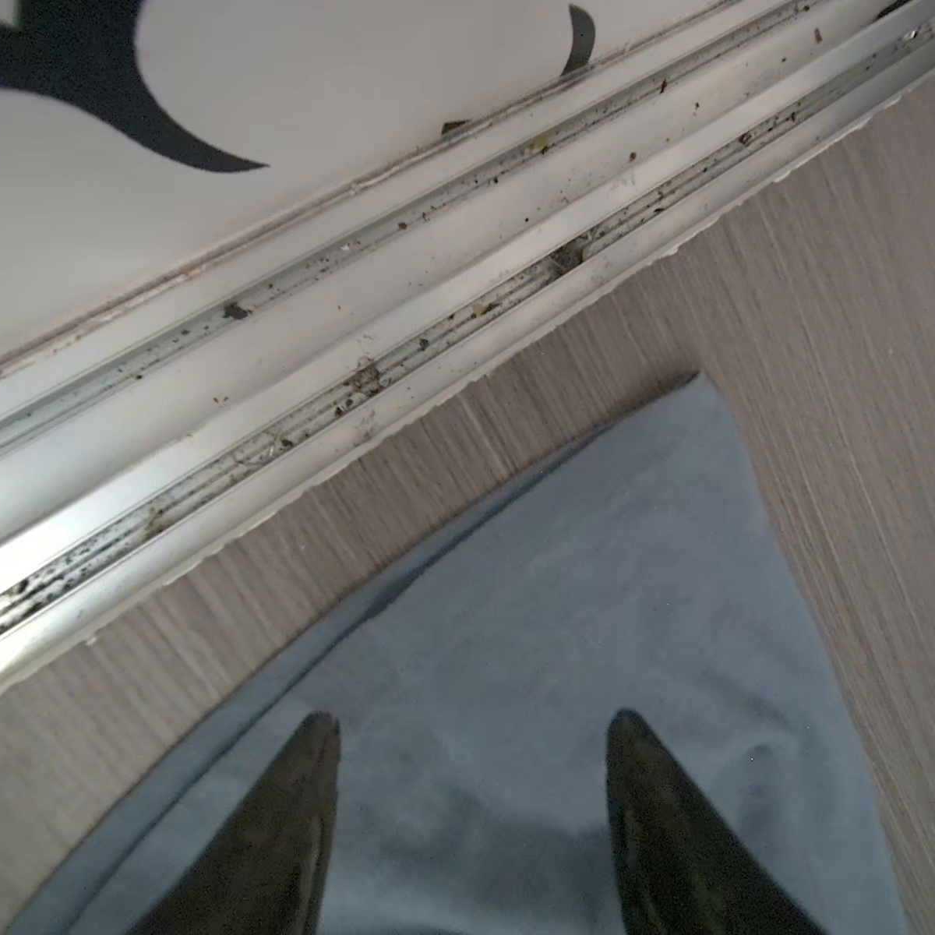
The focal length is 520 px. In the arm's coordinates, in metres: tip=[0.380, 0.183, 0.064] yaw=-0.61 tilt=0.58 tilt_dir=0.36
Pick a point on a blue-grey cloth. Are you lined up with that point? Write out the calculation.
Blue-grey cloth: pixel (607, 592)
Where the gripper would land: (394, 652)
Gap right in the picture ≈ 0.066 m
Gap up in the picture ≈ 0.010 m
Picture right, in the arm's axes = (cos(yaw), sin(yaw)) = (cos(-0.61), sin(-0.61)) = (0.820, -0.573)
Picture up, in the arm's axes = (-sin(yaw), cos(yaw)) = (0.573, 0.820)
Move = gap right * picture right + gap up * picture up = 0.066 * (0.820, -0.573) + 0.010 * (0.573, 0.820) = (0.060, -0.030) m
New position = tip + move = (0.380, 0.183) + (0.060, -0.030) = (0.440, 0.153) m
Length of the move = sqrt(0.060^2 + (-0.030)^2) = 0.067 m
Lined up (within 0.02 m)? 0.067 >= 0.02, so no
